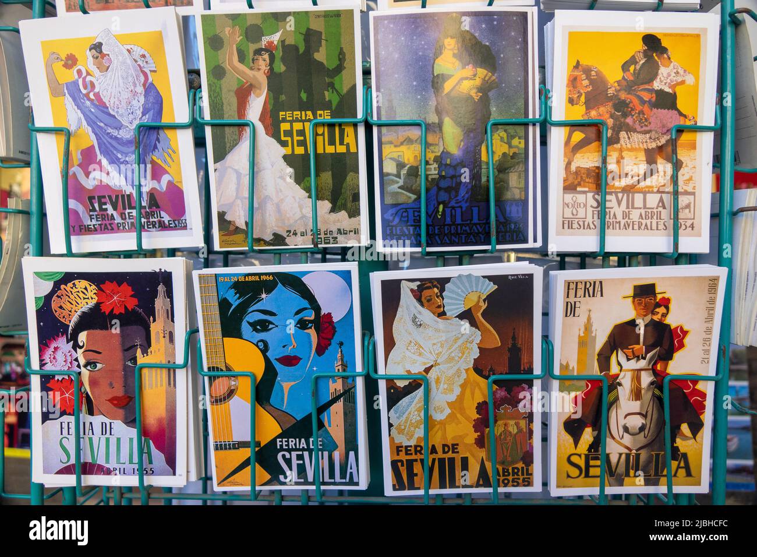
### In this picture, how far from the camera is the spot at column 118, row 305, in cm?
38.9

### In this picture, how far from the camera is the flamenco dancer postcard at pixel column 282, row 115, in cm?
37.8

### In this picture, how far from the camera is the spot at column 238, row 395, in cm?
38.9

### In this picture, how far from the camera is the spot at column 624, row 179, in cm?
38.0

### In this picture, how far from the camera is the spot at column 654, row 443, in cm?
38.8

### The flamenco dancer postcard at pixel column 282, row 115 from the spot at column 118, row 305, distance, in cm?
16.2

